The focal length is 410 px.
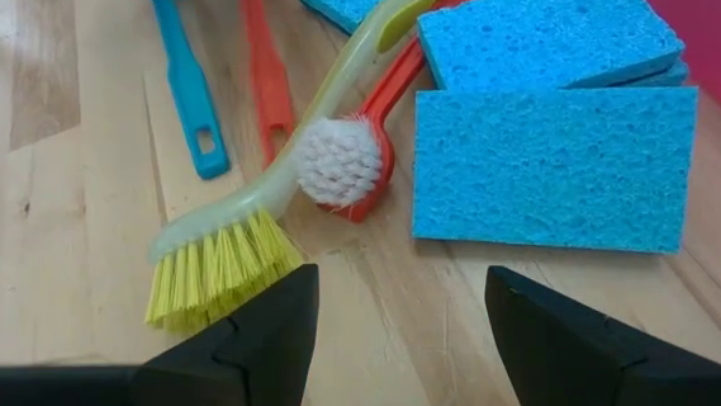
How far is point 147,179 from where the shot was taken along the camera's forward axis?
0.255m

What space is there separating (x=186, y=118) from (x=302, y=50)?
0.279 feet

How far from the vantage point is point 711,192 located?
0.628ft

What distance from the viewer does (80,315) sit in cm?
21.8

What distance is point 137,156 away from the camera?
0.871 feet

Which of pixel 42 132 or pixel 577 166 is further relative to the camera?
pixel 42 132

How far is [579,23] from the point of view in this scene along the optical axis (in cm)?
18.9

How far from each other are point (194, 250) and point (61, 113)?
212 millimetres

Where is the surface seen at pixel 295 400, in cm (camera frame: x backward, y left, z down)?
(-8.5, 1.4, 4.1)

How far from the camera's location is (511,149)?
0.162 metres

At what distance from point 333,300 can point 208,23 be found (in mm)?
240

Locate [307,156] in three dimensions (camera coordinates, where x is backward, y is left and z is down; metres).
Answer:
(-0.179, 0.023, -0.020)

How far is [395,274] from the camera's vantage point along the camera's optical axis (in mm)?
200

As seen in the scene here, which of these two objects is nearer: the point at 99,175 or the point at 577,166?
the point at 577,166

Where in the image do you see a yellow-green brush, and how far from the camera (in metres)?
[275,209], 0.183 metres

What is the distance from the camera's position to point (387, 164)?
175mm

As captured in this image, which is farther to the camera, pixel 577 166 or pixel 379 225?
pixel 379 225

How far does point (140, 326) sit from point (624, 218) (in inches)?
9.06
